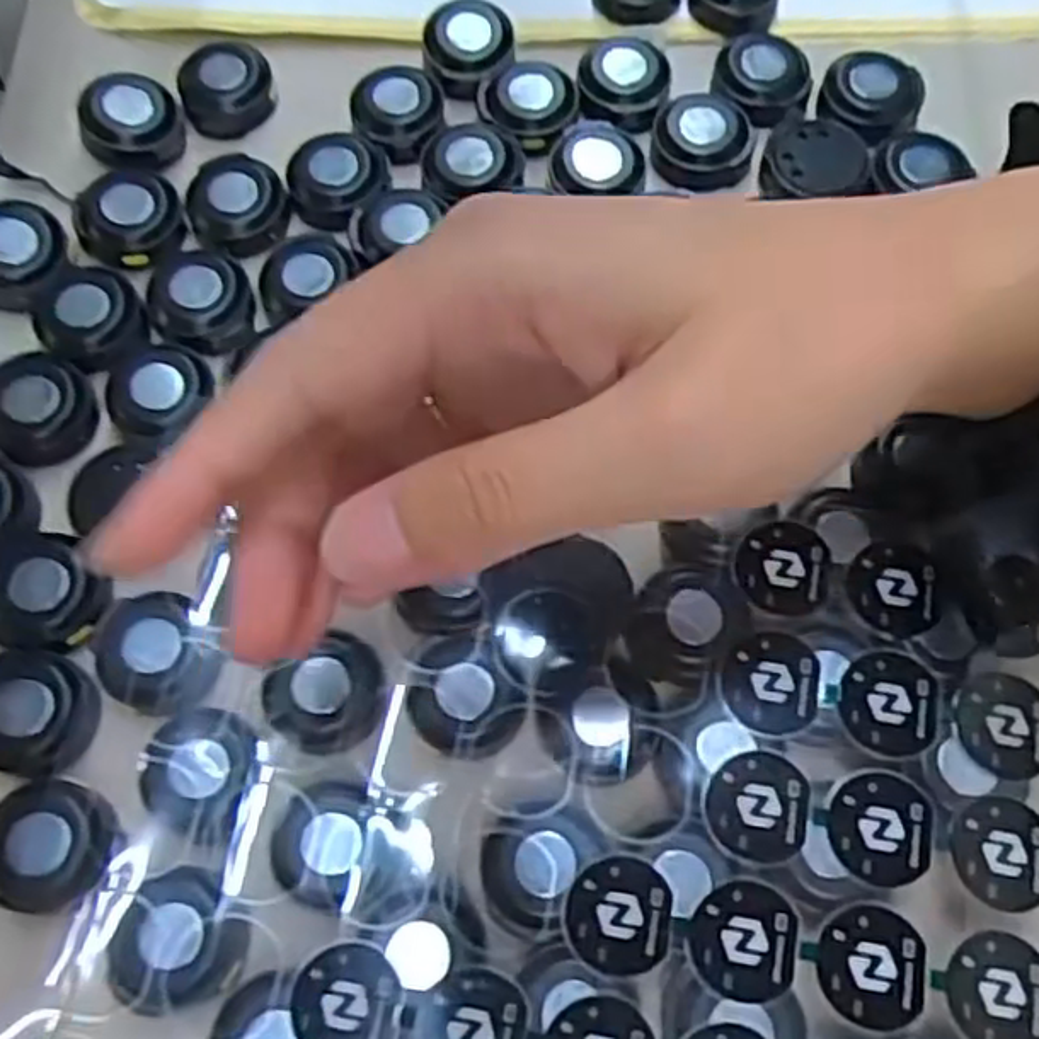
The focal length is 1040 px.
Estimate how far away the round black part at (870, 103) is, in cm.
31.8
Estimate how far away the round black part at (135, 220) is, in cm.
30.5
